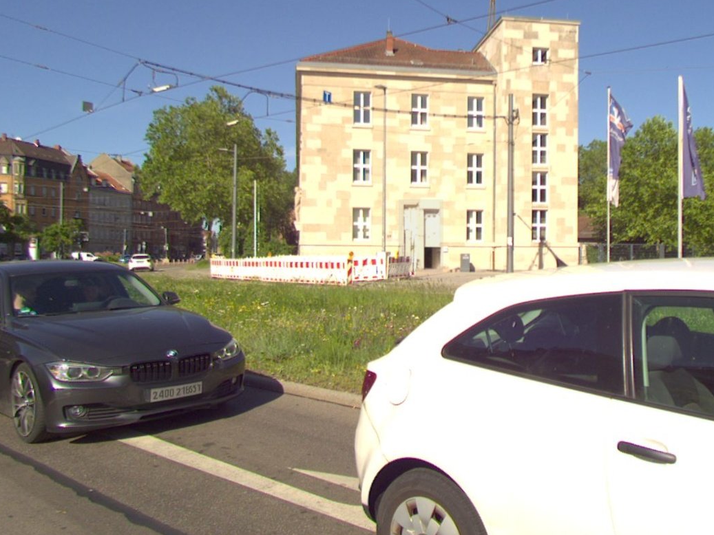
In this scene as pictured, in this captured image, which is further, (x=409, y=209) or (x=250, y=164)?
(x=250, y=164)

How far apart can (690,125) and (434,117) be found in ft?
72.4

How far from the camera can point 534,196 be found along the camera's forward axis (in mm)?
48690

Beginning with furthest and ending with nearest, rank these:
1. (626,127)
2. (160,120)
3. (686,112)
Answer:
1. (160,120)
2. (626,127)
3. (686,112)

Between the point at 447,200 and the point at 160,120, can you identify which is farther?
the point at 160,120

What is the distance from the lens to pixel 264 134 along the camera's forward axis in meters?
69.2

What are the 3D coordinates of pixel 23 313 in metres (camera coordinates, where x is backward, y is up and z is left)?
(-7.00, -0.42, 3.22)

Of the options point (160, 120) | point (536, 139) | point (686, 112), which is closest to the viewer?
point (686, 112)

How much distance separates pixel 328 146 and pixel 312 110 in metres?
2.35

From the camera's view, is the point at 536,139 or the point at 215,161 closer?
the point at 536,139

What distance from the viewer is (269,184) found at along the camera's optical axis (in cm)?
7470

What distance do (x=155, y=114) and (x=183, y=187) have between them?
440 inches

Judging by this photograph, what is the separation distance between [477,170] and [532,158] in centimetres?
350

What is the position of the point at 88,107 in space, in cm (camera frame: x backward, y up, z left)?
(-2171, 479, 820)

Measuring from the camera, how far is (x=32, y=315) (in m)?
6.28

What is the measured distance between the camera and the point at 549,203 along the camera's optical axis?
4166cm

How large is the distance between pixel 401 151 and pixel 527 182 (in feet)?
26.4

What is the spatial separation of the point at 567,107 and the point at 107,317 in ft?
131

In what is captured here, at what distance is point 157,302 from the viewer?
7274 millimetres

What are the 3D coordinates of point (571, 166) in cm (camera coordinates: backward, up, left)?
(-4177, 615, -1343)

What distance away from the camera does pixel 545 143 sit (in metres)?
41.7

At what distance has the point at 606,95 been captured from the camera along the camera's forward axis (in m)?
23.7

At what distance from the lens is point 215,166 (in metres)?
67.3
